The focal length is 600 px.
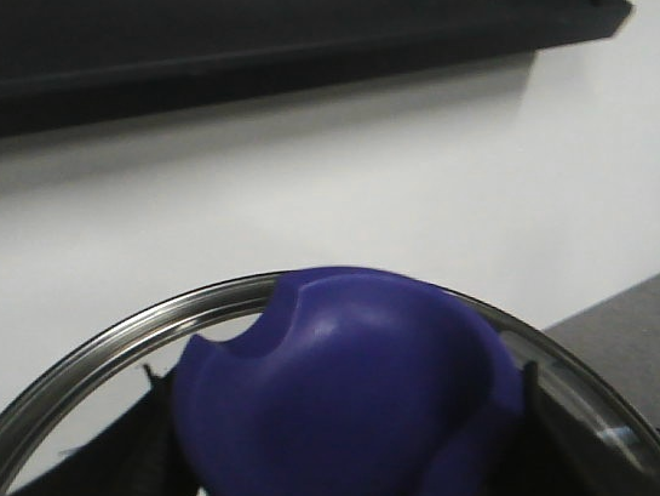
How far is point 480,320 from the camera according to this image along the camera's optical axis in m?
0.11

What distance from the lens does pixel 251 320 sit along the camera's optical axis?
0.607ft

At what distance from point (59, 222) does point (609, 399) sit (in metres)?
0.28

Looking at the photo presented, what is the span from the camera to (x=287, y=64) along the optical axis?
0.958 feet

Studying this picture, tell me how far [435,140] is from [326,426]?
1.198 ft

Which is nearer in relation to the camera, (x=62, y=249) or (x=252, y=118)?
(x=62, y=249)

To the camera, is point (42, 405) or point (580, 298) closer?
point (42, 405)

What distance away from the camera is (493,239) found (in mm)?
522

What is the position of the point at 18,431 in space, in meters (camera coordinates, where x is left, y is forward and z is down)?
(0.082, 0.164, 0.048)

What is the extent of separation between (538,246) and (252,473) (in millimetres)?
510

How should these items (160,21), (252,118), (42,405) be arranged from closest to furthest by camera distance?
(42,405), (160,21), (252,118)

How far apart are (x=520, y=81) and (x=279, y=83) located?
0.25 metres

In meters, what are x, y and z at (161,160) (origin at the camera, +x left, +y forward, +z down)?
(0.096, 0.344, -0.050)

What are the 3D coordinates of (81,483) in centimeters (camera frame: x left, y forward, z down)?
(3.2, 8.1, 3.1)

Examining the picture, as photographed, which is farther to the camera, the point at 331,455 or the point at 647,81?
the point at 647,81

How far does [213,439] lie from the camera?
9.7 cm

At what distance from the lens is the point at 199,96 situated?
27.8cm

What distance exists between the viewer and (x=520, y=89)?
46.9 centimetres

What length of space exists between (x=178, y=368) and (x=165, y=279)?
0.28m

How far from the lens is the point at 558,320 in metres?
0.63

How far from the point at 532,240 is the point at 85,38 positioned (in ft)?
1.39

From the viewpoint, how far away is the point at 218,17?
0.28m

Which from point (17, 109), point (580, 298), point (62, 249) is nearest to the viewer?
point (17, 109)
